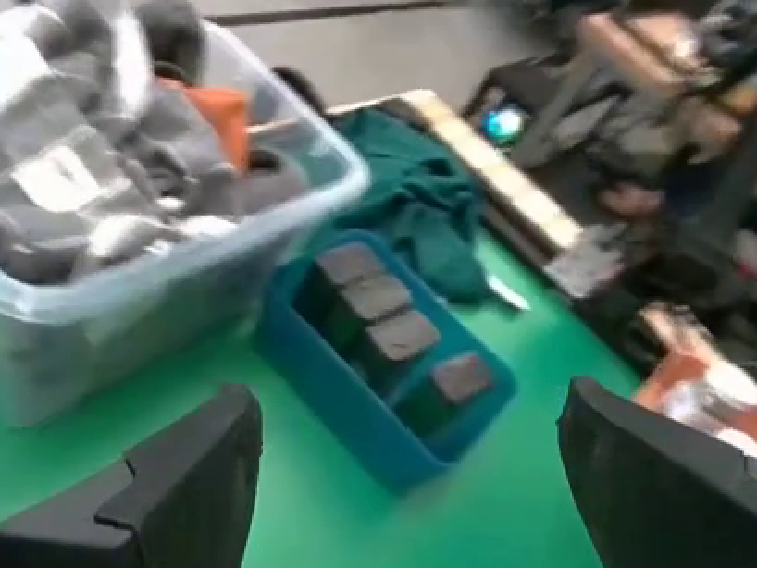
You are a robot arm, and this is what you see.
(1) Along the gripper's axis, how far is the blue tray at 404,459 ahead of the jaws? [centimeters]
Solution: 26 centimeters.
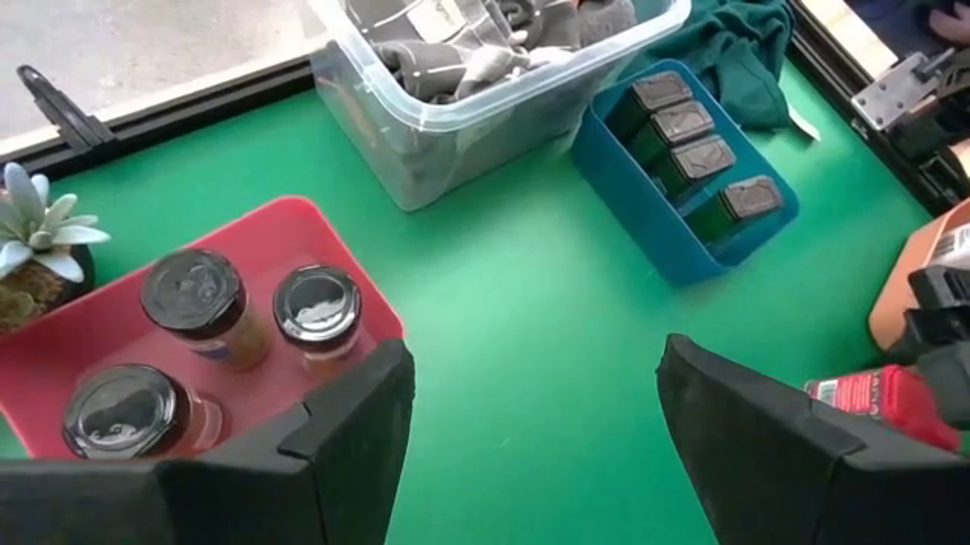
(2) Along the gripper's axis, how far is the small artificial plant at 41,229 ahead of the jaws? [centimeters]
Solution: 15 centimeters.
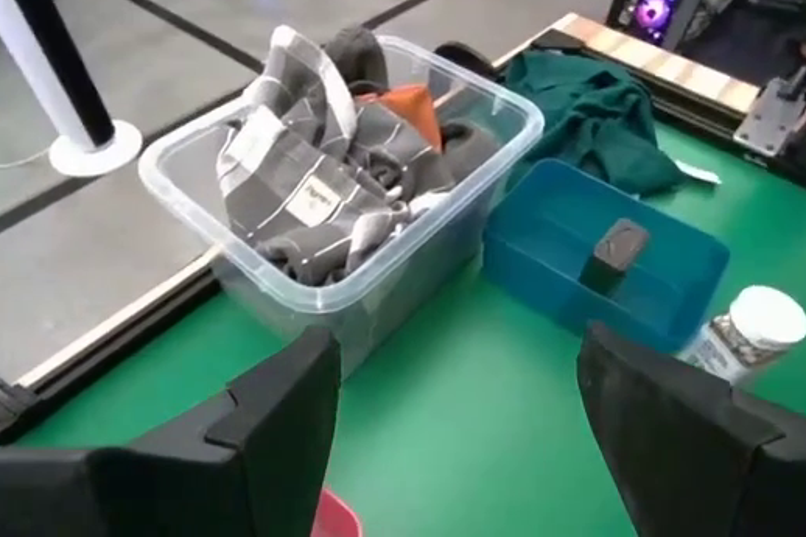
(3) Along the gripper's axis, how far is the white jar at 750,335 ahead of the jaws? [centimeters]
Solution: 20 centimeters.
